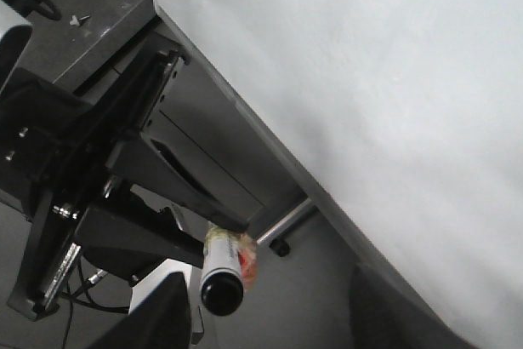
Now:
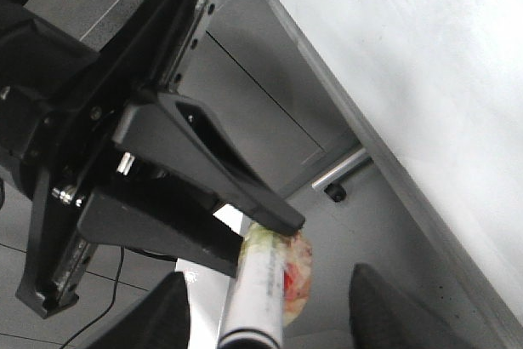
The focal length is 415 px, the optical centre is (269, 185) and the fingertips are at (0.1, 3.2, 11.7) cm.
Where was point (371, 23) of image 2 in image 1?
[291, 81]
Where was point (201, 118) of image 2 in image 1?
[168, 152]
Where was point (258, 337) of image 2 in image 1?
[229, 271]
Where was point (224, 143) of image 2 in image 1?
[186, 171]
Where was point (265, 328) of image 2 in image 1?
[232, 268]
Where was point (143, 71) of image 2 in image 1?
[122, 118]
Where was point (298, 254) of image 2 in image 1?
[246, 244]
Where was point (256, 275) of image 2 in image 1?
[220, 249]
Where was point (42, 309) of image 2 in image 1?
[32, 313]
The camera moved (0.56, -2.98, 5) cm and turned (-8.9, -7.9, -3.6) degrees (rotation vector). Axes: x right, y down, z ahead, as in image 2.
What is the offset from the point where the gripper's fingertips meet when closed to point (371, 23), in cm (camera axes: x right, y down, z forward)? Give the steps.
In image 1: (291, 81)
Lens distortion: small, but the point shifts too little to triangulate reliably
Depth ~ 27.7 cm
Right of the camera ~ 6.7 cm
Down from the camera ~ -10.7 cm
Offset = (right, down, depth) - fingertips = (6.7, -10.7, 27.7) - (0.1, 3.2, 11.7) = (6.6, -13.9, 16.0) cm
Would closing now pinch that exact spot? no
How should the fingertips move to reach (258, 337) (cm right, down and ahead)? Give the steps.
In image 1: (229, 271)
Lens distortion: small
Without the rotation = (229, 271) rotated by (8.9, 7.9, 3.6) degrees = (283, 204)
Shift in y = 204 - 337 = -133 px
Pixels from centre = 204 - 185 = 19 px
Depth = (focal length * move down - pixels from centre * move ahead) / shift = (415 * (-2.98) - 19 * 5) / (-133) = (-1236.7 - 95) / (-133) = -1331.7 / (-133) = 10.0 cm
Right of the camera = (x - centre x) * depth / focal length = (258 - 269) * 10.0 / 415 = -0.3 cm
Down from the camera = (y - centre y) * depth / focal length = (337 - 185) * 10.0 / 415 = 3.7 cm
Offset = (right, down, depth) - fingertips = (-0.3, 3.7, 10.0) - (0.1, 3.2, 11.7) = (-0.4, 0.5, -1.7) cm
Would closing now pinch that exact spot? yes
